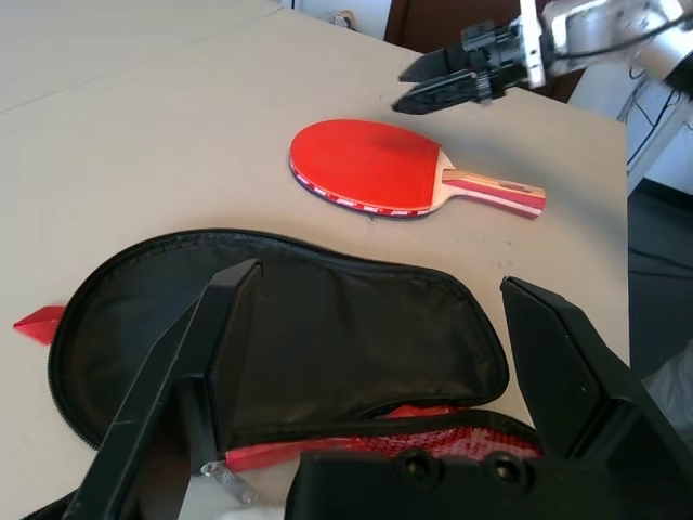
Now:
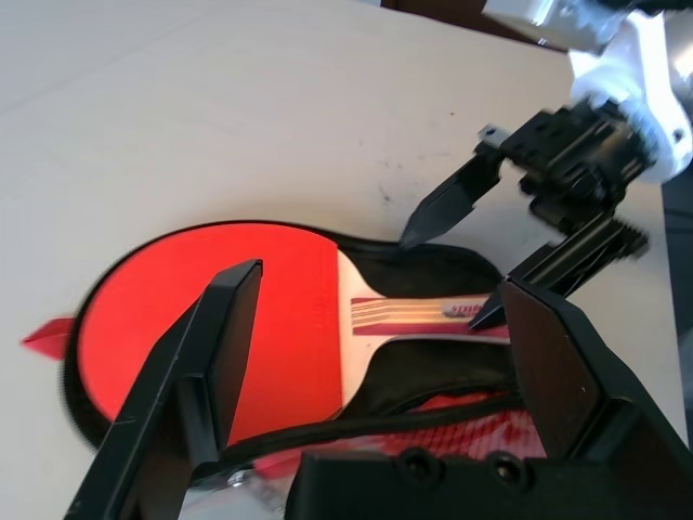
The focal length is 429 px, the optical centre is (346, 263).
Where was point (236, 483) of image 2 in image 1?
[209, 473]
